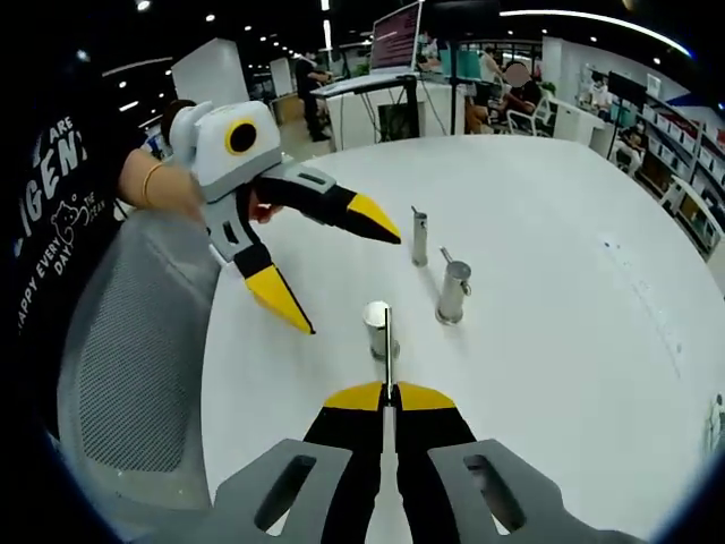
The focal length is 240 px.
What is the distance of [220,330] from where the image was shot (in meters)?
0.23

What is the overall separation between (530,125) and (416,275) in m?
2.35

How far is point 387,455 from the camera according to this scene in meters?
0.14

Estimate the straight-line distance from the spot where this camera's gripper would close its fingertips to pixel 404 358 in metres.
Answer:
0.07

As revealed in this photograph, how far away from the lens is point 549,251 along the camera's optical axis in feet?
0.83

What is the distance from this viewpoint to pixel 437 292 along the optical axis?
0.24 m

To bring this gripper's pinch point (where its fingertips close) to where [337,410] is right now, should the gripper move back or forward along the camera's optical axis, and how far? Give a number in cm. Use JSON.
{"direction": "back", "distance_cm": 4.9}

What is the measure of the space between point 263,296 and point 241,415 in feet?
0.45

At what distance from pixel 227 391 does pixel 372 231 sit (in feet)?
0.68

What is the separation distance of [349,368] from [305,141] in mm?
3667

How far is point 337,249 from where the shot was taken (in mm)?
293

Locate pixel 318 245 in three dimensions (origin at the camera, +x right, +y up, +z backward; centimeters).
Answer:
(-7.7, 4.0, -30.3)

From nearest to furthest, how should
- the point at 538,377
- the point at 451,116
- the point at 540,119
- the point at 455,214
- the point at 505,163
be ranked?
the point at 538,377, the point at 455,214, the point at 505,163, the point at 451,116, the point at 540,119

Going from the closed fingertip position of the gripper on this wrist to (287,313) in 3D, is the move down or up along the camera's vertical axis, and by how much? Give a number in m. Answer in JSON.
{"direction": "up", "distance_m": 0.041}

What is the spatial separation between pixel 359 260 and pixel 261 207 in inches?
4.93

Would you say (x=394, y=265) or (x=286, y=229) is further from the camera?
(x=286, y=229)

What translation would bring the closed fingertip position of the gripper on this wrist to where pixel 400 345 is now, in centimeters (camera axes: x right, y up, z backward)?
(1.6, 0.1, -7.9)

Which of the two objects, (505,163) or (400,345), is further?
(505,163)

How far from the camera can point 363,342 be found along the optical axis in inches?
8.27

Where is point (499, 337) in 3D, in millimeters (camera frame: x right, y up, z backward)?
(111, -56, -195)

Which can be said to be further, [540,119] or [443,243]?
[540,119]

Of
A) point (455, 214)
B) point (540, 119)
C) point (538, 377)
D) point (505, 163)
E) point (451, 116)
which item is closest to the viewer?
point (538, 377)

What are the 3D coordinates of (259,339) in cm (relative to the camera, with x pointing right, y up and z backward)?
(-12.2, -6.5, -22.0)

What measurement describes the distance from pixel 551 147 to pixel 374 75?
601 mm

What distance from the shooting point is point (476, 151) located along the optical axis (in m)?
0.47

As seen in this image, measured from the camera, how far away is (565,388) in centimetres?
14.9

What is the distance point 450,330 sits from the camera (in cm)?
20.7
